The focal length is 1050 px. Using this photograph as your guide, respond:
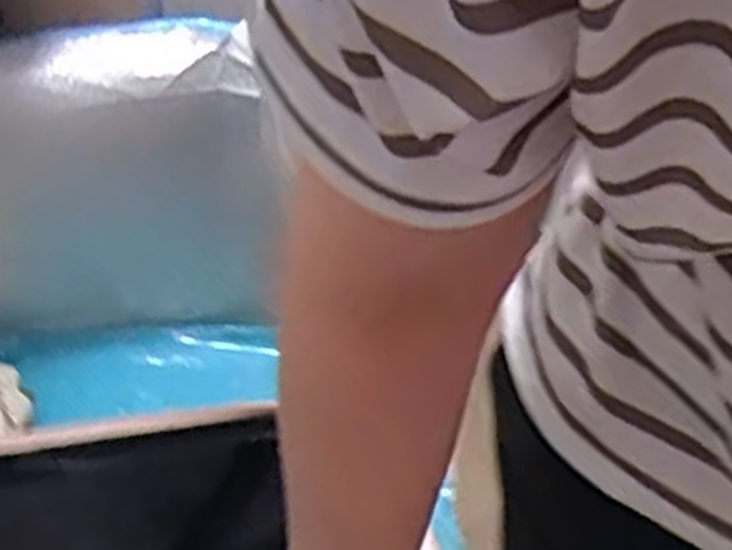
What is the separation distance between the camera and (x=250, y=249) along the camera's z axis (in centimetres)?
99.7

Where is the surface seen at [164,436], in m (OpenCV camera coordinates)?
(-0.121, 0.098, 0.618)

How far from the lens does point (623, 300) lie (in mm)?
446

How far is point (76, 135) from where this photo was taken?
2.798 feet

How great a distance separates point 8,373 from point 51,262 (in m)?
0.11

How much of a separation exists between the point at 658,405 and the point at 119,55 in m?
0.57

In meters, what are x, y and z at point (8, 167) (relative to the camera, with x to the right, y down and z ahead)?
(-0.297, -0.091, 0.846)

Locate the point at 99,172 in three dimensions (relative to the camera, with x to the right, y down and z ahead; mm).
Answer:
(-227, -89, 882)

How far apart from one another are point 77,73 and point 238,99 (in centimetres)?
13.7

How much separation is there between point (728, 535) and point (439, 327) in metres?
0.17

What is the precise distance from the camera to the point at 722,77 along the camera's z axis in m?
0.25

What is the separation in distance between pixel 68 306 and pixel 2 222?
0.11 m

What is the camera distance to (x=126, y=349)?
0.96 m

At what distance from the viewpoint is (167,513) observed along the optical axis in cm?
64.5

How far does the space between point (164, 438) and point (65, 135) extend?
341mm

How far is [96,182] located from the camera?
0.89m

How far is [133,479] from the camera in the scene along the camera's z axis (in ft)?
2.03

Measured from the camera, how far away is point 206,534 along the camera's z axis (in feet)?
2.18
